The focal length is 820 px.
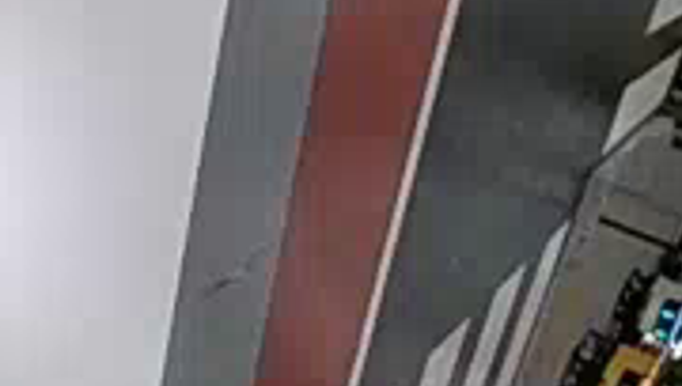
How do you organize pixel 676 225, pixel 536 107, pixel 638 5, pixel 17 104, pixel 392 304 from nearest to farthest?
pixel 17 104 < pixel 392 304 < pixel 536 107 < pixel 638 5 < pixel 676 225

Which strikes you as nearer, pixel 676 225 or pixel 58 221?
pixel 58 221

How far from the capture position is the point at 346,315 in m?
3.374

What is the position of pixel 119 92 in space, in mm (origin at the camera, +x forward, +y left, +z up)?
(423, 117, 53)

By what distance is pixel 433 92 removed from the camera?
3270 millimetres

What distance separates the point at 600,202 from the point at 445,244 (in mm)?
2992

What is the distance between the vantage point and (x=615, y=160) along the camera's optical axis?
23.507 feet

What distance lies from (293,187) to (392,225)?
97.3 centimetres

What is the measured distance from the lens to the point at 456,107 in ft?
11.625

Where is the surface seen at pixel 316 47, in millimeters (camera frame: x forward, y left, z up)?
(2311, 76, 406)

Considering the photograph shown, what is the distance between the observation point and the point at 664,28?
23.634 feet

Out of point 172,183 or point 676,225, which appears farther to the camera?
point 676,225

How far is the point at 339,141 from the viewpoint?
2.691 metres

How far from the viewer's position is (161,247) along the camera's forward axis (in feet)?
1.677

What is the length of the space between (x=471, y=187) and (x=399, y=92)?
4.477ft

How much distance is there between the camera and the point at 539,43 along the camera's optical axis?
4.279 m

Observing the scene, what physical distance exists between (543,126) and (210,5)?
4711 mm

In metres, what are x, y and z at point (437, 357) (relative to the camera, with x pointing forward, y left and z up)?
(4.955, -0.517, -0.939)

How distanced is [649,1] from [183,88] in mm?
6335

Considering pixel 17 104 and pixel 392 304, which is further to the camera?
pixel 392 304

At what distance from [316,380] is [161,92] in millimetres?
3040

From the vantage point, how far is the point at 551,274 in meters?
6.938

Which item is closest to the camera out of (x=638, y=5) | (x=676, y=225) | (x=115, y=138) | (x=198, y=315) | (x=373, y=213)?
(x=115, y=138)
